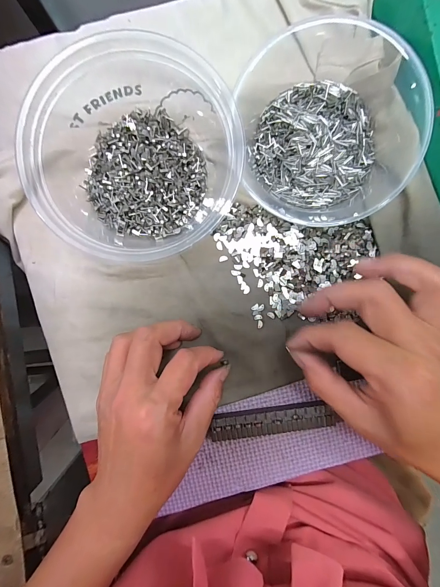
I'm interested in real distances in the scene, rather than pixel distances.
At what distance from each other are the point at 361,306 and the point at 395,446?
0.079 m

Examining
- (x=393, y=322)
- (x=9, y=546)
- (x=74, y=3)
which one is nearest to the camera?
(x=393, y=322)

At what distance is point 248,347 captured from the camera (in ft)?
0.747

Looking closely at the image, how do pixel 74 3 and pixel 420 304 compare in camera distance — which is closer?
pixel 420 304

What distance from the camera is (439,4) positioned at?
17.6 cm

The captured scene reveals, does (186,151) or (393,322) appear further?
(186,151)

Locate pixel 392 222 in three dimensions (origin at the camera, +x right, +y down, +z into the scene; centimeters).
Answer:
(12.7, -5.2, 21.1)

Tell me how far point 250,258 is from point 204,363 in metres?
0.088

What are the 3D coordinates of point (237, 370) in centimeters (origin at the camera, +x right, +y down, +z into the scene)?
(1.4, 6.1, 22.8)

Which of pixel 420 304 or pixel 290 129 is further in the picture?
pixel 290 129

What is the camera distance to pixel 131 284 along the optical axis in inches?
8.81

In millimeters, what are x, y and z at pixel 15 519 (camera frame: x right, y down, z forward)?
(-150, 165, 210)

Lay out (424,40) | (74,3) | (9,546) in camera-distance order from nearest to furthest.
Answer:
(424,40) → (9,546) → (74,3)

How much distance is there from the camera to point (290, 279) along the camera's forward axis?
223 millimetres

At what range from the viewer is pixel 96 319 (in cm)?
22.9

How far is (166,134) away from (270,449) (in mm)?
262

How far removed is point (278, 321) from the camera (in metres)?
0.227

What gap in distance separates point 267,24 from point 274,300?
0.218 m

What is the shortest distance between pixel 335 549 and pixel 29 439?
267mm

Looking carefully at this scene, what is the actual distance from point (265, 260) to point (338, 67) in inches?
6.14

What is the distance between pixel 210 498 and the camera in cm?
23.8

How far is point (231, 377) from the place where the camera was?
8.96 inches

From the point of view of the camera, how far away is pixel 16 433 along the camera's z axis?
21.9cm
